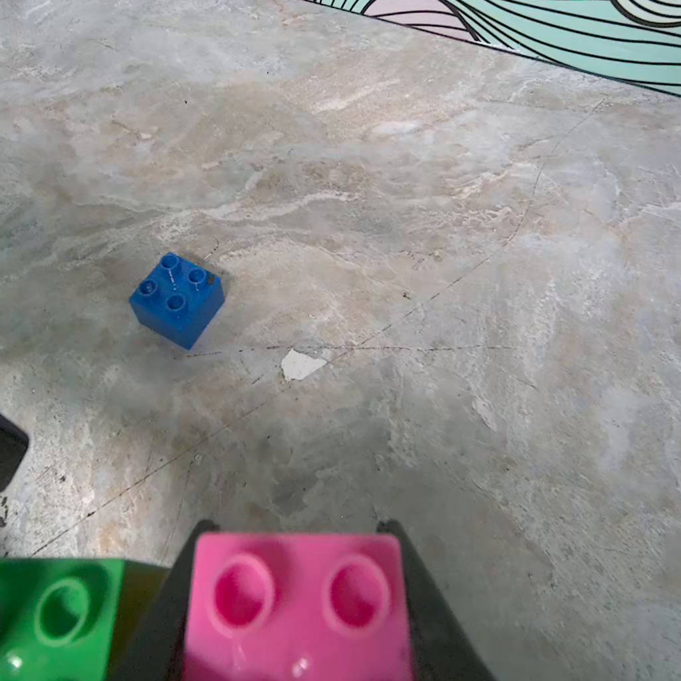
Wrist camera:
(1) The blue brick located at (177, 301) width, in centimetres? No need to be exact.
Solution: 4 cm
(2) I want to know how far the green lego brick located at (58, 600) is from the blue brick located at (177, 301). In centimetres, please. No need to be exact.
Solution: 14 cm
